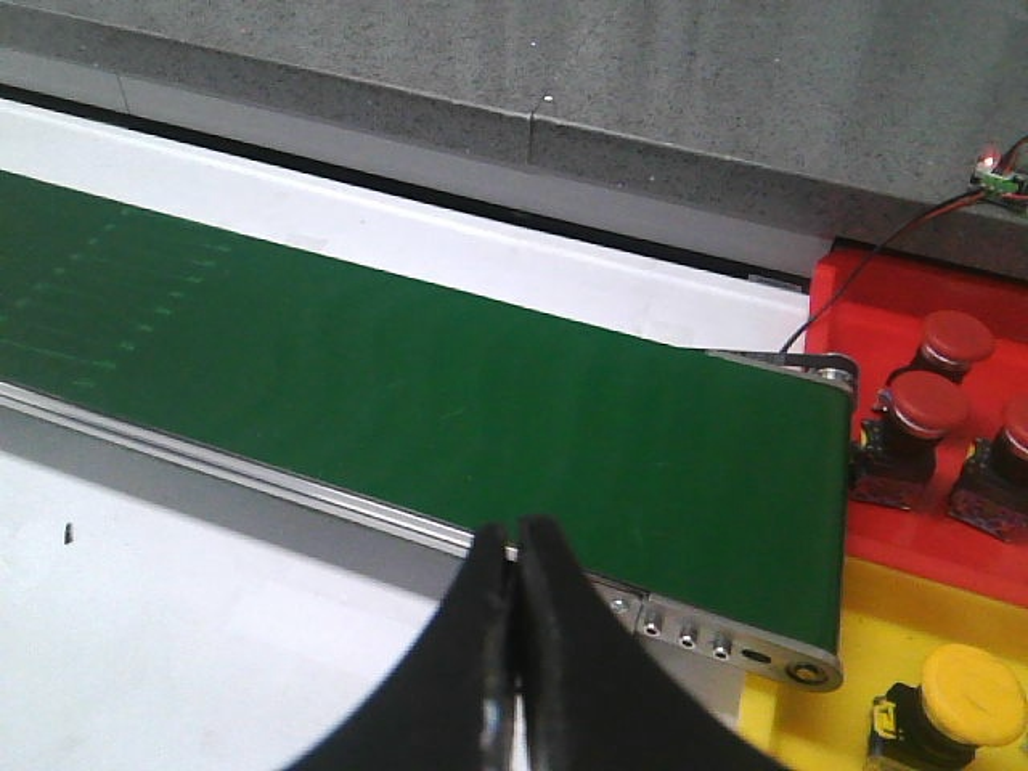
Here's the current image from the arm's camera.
(1) Tell me if the cap at 929,405 is wider than 0.7 inches. Write 1 for yes and 0 for no.
Solution: 1
(2) Please report the distance between the lens and the cap at 929,405. No need to be exact.
Solution: Depth: 15 inches.
(3) Of the red tray at 872,325 and the yellow tray at 897,614, which is a longer way from the camera?
Solution: The farther one is the red tray.
